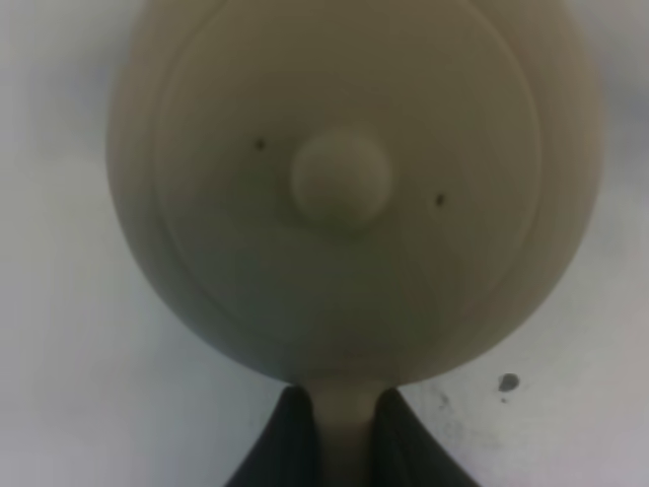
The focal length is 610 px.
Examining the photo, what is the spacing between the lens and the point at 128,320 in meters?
0.199

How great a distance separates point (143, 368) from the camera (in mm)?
202

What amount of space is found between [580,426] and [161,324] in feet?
0.437

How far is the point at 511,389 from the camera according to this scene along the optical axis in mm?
186

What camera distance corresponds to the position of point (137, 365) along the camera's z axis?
0.663ft

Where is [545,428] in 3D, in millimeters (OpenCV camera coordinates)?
(67, 57, 189)

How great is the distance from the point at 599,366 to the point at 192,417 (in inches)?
5.03

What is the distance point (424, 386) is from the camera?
0.623ft

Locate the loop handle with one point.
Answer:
(344, 437)

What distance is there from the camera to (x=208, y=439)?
8.02 inches

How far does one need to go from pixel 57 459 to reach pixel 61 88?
0.127 m

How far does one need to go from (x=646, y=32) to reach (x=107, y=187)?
0.159 m

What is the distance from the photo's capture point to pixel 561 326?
0.596ft

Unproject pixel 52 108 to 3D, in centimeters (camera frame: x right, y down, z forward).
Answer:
(-8.1, -4.0, 18.7)

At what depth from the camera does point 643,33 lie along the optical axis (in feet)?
0.542
